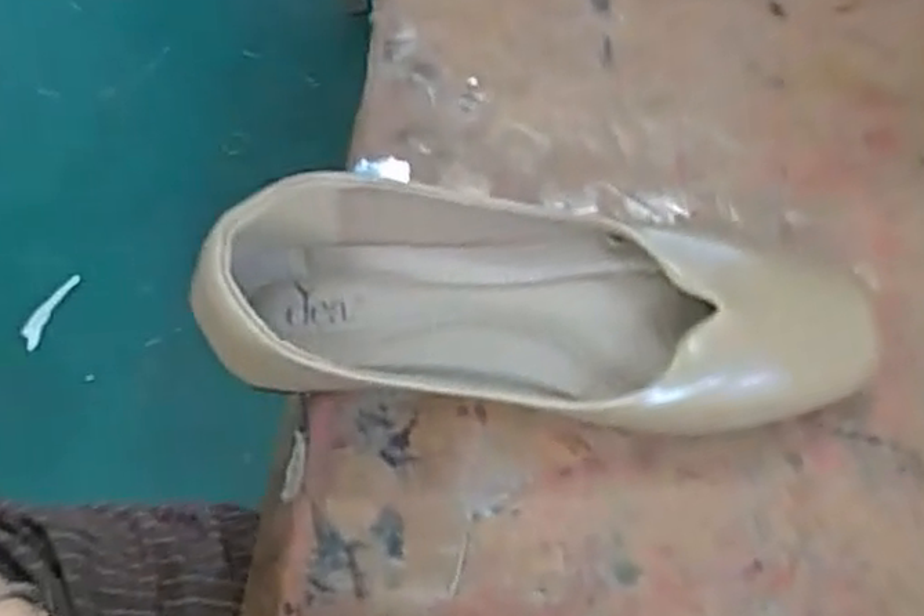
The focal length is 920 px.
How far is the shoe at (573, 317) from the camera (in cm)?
34.3
